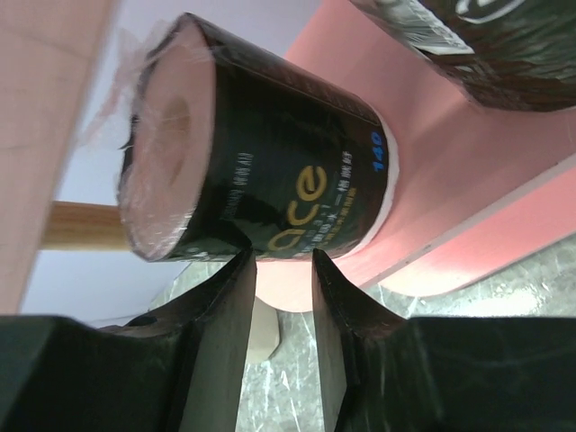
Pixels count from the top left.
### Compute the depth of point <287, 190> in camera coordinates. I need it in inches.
about 5.3 in

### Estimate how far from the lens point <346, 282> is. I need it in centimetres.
about 10.5 cm

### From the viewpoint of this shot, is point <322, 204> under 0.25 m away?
yes

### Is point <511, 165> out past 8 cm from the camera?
yes

